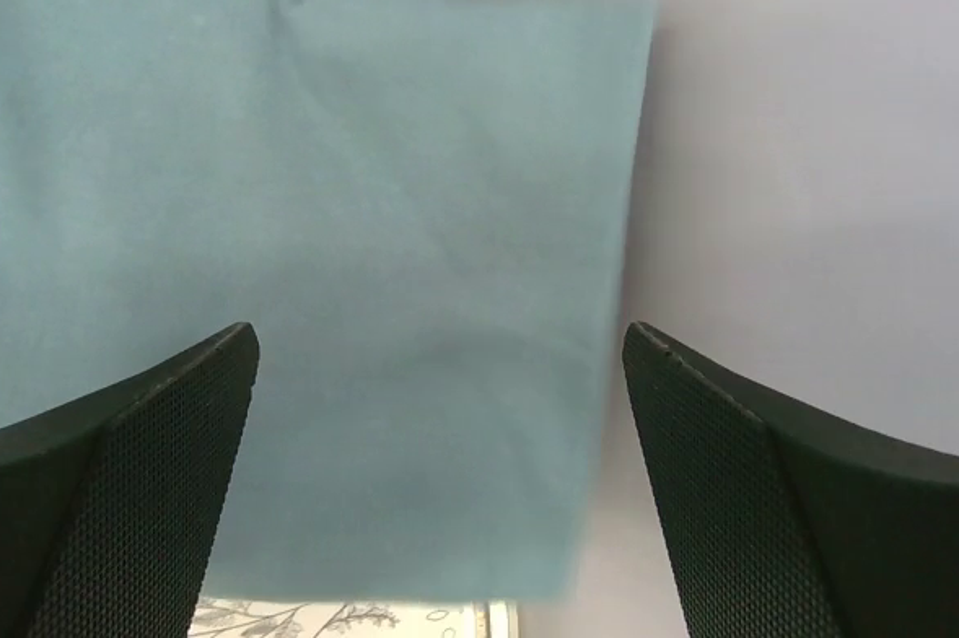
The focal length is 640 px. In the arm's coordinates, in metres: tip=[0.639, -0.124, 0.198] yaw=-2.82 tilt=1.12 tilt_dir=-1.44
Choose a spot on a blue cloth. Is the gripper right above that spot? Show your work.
Blue cloth: pixel (186, 140)
Going straight down, the gripper lands at: (340, 357)
Gap right in the picture ~ -0.062 m
Gap up in the picture ~ 0.077 m
Picture right, in the arm's axes = (cos(yaw), sin(yaw)) = (cos(-2.82), sin(-2.82)) = (-0.949, -0.316)
Picture up, in the arm's axes = (-sin(yaw), cos(yaw)) = (0.316, -0.949)
Move = gap right * picture right + gap up * picture up = -0.062 * (-0.949, -0.316) + 0.077 * (0.316, -0.949) = (0.083, -0.053) m
Target = tip + move = (0.639, -0.124) + (0.083, -0.053) = (0.722, -0.177) m
Length of the move = sqrt(0.083**2 + (-0.053)**2) = 0.098 m
Lined up (within 0.02 m)? 0.098 >= 0.02, so no
